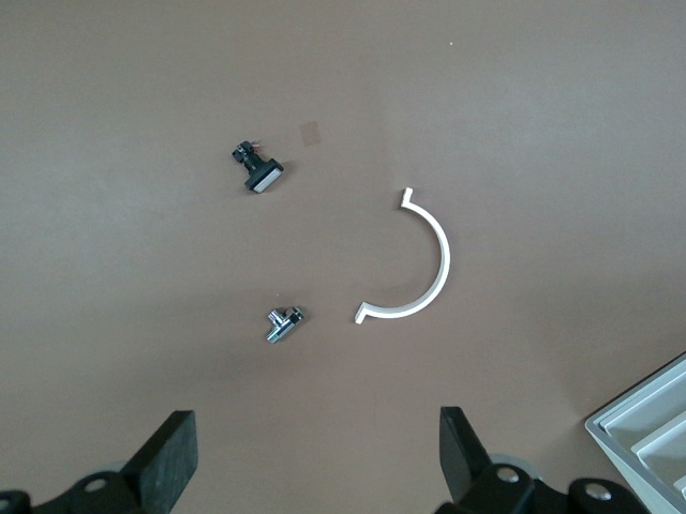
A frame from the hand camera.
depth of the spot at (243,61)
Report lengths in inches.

Maybe 21.3 inches.

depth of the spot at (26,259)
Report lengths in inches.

Maybe 23.1 inches.

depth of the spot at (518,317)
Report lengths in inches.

Maybe 22.8 inches.

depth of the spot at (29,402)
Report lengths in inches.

Maybe 24.2 inches.

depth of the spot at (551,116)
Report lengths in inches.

Maybe 21.3 inches.

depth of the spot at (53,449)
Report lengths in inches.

Maybe 24.6 inches.

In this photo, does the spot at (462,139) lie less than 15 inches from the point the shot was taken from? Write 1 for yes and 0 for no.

0

